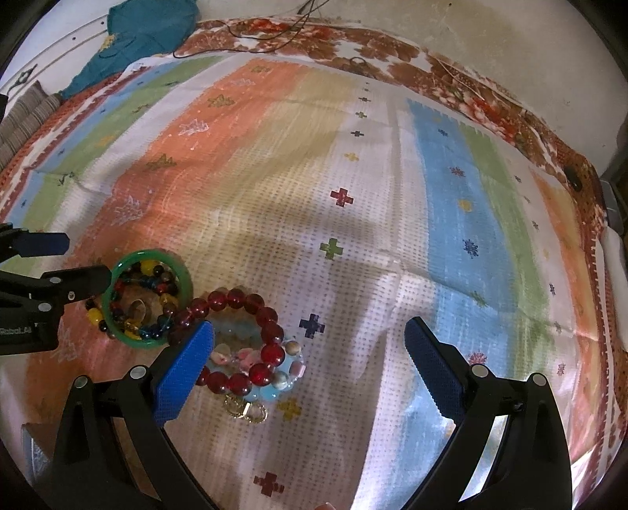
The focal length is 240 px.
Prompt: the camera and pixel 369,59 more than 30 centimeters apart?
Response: yes

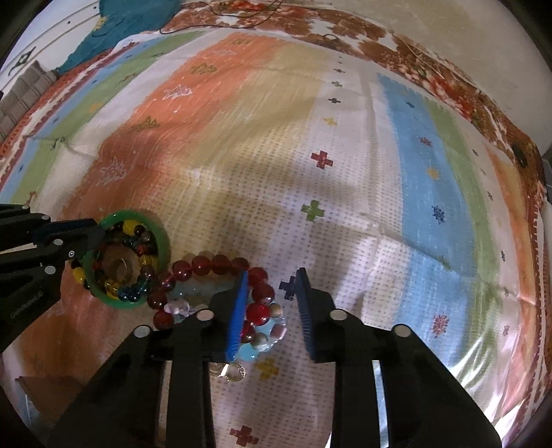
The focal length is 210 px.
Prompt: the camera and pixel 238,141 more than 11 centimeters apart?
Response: yes

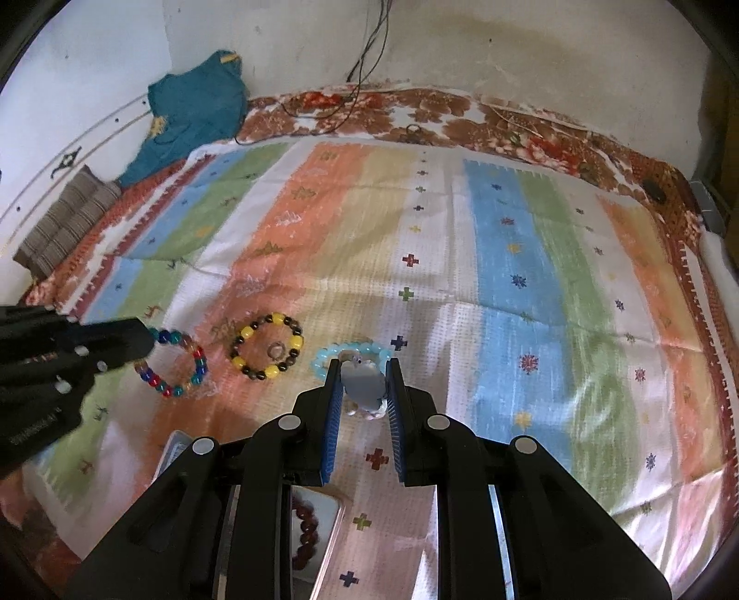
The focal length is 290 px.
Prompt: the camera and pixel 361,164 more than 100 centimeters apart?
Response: no

